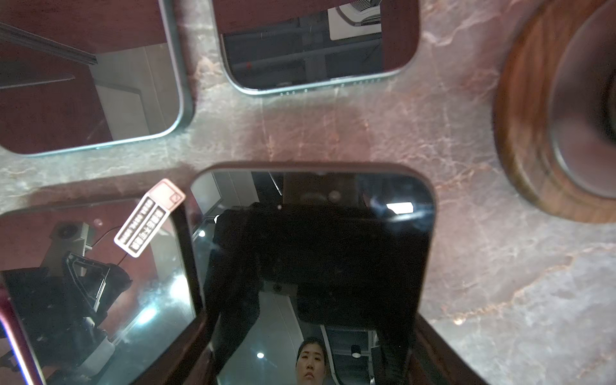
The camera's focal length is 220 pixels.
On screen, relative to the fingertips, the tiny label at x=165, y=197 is higher.
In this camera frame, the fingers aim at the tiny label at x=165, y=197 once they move up.
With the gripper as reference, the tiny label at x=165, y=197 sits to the left.
